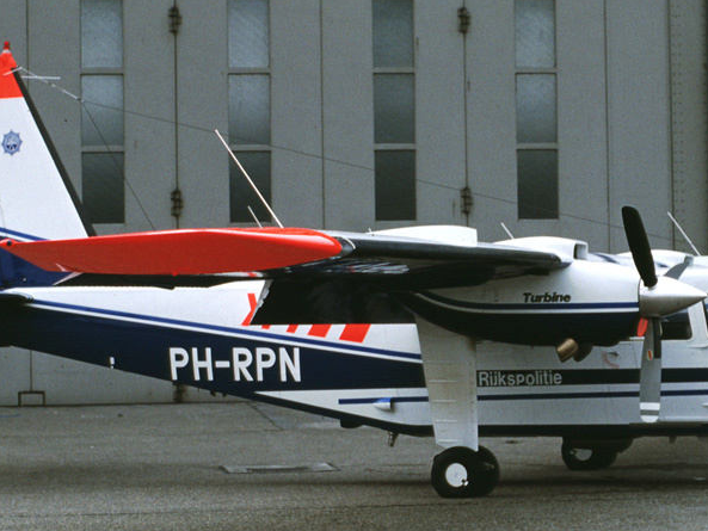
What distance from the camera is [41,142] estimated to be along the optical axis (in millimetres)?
13822

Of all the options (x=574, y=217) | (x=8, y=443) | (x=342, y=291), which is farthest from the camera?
(x=574, y=217)

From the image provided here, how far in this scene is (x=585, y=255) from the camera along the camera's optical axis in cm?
1175

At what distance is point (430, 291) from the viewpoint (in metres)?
11.5

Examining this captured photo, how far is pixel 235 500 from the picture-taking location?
1143cm

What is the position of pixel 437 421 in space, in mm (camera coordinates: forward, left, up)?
(11819, -755, -1410)

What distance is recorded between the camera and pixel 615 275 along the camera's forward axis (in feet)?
36.5

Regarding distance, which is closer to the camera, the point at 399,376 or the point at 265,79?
the point at 399,376

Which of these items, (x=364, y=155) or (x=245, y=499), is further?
(x=364, y=155)

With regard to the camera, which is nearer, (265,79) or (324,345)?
(324,345)

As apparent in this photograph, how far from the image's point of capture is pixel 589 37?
22.8 m

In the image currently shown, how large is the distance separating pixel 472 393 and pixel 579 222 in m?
11.3

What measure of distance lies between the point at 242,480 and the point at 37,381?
10750 millimetres

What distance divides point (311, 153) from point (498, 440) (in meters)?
7.73

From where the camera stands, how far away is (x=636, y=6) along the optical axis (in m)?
22.9

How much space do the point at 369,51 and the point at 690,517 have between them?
47.0ft

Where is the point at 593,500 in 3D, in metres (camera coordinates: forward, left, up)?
(11.03, -2.04, -2.00)

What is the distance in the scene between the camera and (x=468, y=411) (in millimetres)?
11740

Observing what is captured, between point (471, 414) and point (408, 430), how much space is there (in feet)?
3.93

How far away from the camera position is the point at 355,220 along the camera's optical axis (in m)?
22.7

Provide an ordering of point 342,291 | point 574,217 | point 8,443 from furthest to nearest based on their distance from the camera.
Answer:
point 574,217
point 8,443
point 342,291

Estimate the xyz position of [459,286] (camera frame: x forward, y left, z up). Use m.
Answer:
(11.26, -0.90, -0.18)

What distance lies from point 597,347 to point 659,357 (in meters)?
0.65
